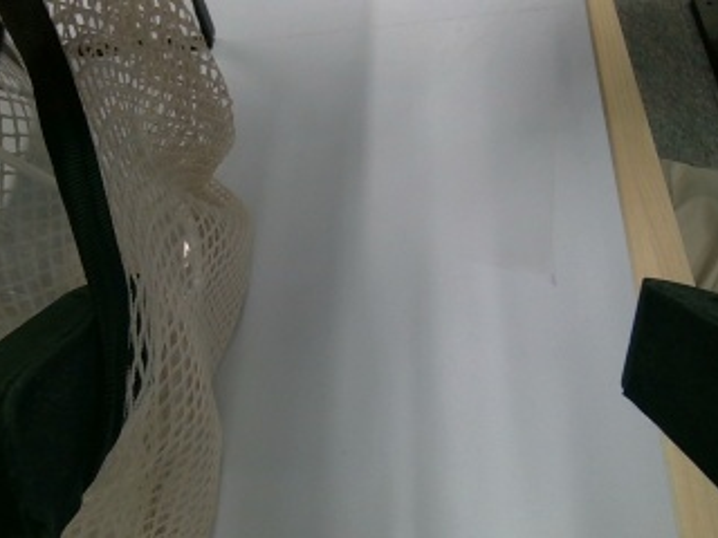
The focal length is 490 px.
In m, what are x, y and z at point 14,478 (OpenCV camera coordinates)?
(-0.038, 0.023, 0.052)

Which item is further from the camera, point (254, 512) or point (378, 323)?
point (378, 323)

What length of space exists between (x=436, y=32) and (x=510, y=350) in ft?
0.735

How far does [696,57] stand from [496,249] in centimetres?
116.2

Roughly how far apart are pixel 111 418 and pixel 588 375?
0.206 meters

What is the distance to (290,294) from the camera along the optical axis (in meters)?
0.252

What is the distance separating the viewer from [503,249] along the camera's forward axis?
0.830 ft

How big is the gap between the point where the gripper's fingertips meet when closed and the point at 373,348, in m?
0.125

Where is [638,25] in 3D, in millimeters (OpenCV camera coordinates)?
(646, -565, 1141)

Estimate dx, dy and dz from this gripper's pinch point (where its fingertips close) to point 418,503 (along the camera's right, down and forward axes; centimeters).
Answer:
(1.9, 9.0, 9.0)

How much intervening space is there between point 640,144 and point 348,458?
25.0cm

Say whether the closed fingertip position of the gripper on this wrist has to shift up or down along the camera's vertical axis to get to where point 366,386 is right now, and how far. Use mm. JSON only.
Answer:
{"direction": "down", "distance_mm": 47}

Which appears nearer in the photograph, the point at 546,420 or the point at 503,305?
the point at 546,420

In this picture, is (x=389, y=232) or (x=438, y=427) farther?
(x=389, y=232)

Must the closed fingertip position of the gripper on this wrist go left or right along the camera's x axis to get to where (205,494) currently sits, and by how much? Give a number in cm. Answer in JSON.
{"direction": "left", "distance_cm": 7.0}

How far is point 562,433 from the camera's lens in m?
0.211

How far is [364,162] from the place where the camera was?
0.939 feet

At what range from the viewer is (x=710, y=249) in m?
0.310

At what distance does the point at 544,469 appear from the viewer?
205mm

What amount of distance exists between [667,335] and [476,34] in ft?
0.983

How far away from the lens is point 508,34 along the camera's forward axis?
32.4 cm

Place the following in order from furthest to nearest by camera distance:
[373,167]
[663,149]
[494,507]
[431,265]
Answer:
[663,149], [373,167], [431,265], [494,507]

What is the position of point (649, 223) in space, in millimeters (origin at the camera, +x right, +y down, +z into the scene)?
(161, -26, 275)

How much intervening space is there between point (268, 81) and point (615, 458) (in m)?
0.291

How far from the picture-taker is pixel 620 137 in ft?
0.981

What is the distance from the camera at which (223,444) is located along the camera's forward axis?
22.0cm

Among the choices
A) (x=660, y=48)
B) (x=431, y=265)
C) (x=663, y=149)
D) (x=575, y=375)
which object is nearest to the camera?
(x=575, y=375)
